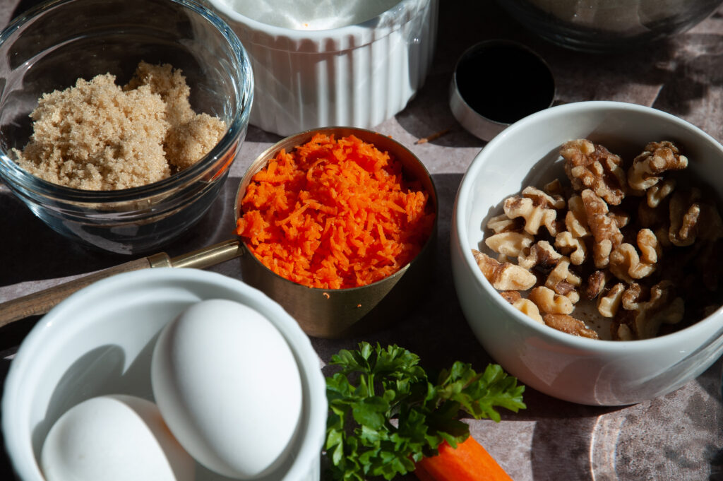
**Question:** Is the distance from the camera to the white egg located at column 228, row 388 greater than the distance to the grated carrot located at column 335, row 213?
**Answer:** No.

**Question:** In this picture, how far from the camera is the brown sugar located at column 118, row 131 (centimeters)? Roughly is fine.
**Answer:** Somewhere near 40cm.

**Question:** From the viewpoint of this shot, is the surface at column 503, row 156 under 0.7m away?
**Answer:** Yes.

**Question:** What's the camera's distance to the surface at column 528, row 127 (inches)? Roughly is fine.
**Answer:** 16in, roughly.

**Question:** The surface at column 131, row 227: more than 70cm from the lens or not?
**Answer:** No.

